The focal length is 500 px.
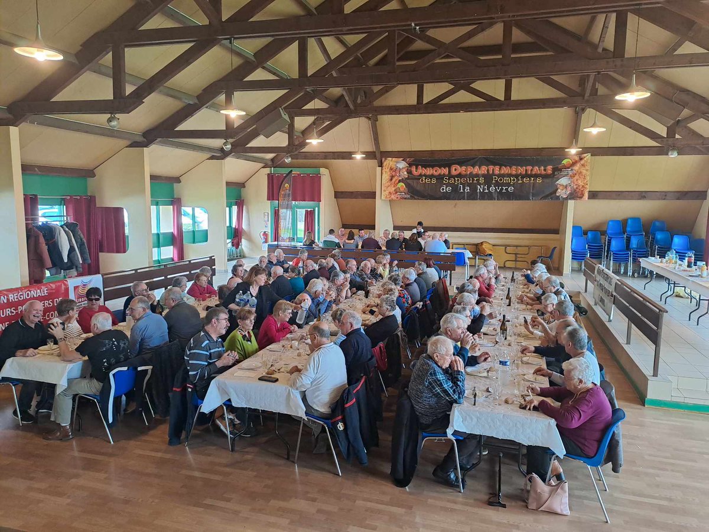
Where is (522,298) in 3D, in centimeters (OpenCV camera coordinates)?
(251, 49, 744)

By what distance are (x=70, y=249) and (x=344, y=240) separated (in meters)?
7.08

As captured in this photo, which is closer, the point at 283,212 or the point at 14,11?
the point at 14,11

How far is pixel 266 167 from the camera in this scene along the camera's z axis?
56.4ft

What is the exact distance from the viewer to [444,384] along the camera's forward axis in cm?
373

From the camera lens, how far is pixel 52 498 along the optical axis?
3742 mm

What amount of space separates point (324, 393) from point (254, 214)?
14168mm

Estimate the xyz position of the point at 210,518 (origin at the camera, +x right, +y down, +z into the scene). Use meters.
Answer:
(-1.03, 1.80, 3.56)

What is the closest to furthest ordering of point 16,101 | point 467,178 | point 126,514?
point 126,514 → point 16,101 → point 467,178

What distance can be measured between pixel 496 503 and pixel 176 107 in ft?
32.4

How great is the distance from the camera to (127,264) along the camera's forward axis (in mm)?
11805

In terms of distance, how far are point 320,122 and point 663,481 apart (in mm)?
12557

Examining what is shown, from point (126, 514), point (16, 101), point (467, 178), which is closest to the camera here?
point (126, 514)

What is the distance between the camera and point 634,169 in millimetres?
13633

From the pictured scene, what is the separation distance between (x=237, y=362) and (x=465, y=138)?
1129cm

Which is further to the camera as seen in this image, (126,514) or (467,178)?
(467,178)

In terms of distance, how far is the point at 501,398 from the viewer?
3.82 meters

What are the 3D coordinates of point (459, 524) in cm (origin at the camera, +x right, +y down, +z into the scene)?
(74, 182, 351)

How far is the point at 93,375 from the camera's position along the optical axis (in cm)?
452

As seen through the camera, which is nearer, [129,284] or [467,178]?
[129,284]

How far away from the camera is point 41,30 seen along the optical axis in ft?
22.1

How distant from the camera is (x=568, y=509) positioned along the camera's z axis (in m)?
3.66

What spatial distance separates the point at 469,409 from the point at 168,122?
31.6 feet
